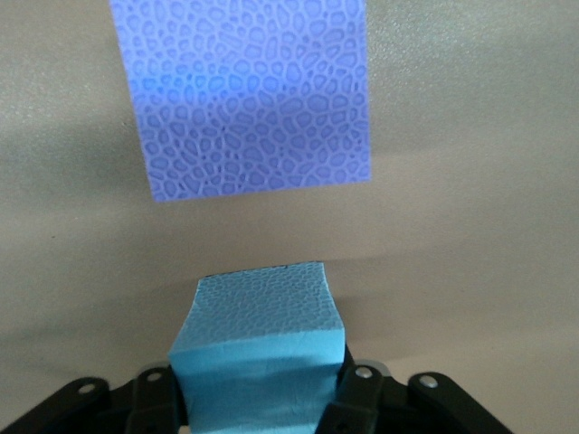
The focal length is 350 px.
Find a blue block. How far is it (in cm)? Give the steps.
Pixel: (256, 356)
Endpoints: (172, 348), (344, 348)
Size in pixels = 344 - 172 = 172 px
Physical size ~ 5.8 cm
Distance from the camera = focal length * physical size / size in pixels = 350 * 5.8 / 172 = 11.8 cm
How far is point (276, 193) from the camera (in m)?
0.151
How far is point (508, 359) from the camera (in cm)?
18.7
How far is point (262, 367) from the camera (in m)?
0.117
